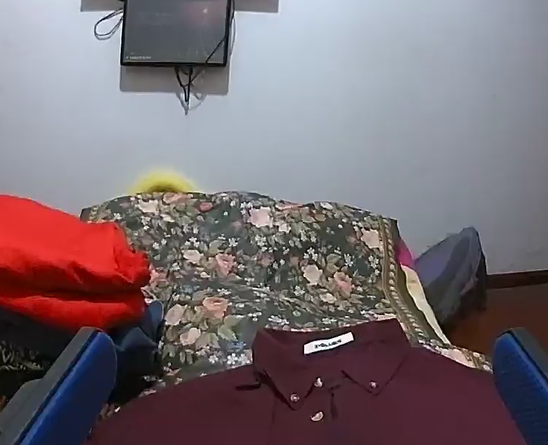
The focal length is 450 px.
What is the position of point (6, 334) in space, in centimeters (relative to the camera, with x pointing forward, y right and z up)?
(45.9, -31.9, -13.6)

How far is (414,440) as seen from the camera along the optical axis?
1.182ft

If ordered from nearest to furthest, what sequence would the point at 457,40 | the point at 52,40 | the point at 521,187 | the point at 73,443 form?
the point at 73,443 < the point at 52,40 < the point at 457,40 < the point at 521,187

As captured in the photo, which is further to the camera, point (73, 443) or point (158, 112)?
point (158, 112)

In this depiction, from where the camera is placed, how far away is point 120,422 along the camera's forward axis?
1.433 feet

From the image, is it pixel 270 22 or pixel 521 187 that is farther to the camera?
pixel 521 187

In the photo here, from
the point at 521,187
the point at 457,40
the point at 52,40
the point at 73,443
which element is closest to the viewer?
the point at 73,443

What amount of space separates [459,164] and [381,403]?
1622mm

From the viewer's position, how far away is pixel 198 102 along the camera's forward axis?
161.7cm

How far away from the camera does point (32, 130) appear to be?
155.1 cm

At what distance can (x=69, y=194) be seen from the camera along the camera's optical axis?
1650 mm

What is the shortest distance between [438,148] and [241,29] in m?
0.941

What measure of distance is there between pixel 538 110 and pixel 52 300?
2080 millimetres

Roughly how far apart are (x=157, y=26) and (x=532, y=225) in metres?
1.911

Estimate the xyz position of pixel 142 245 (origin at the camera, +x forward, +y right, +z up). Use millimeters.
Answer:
(885, -266, -48)

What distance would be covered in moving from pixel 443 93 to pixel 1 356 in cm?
176.4

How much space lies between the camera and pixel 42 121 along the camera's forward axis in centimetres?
154.7

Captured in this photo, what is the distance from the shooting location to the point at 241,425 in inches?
16.73

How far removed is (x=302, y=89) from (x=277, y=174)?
13.50 inches

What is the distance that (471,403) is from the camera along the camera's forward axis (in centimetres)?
42.5

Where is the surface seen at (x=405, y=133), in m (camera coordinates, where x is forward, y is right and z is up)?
(1.751, 0.532, 0.359)

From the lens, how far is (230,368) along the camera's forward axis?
550 millimetres
